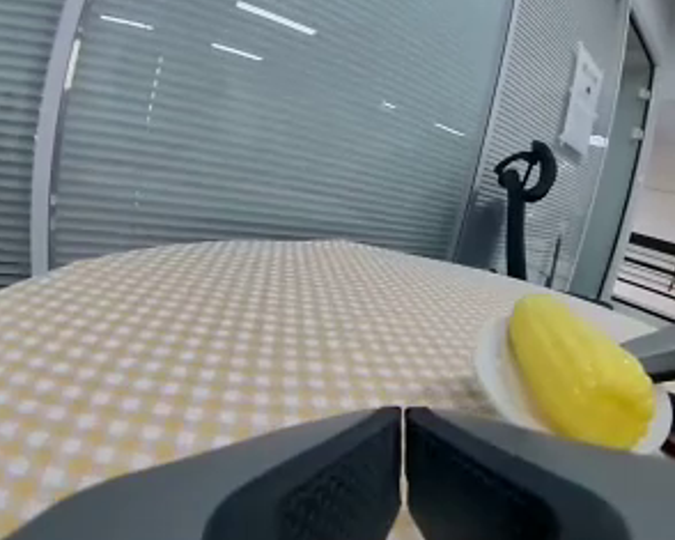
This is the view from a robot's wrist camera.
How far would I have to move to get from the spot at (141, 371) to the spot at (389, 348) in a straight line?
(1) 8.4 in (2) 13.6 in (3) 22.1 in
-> 1
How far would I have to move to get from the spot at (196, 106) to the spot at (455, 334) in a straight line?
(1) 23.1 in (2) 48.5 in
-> 1
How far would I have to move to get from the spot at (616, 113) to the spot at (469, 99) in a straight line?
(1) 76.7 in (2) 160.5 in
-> 1
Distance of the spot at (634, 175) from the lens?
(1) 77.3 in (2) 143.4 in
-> 1
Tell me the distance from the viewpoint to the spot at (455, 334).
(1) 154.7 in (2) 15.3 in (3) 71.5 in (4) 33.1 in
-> 2
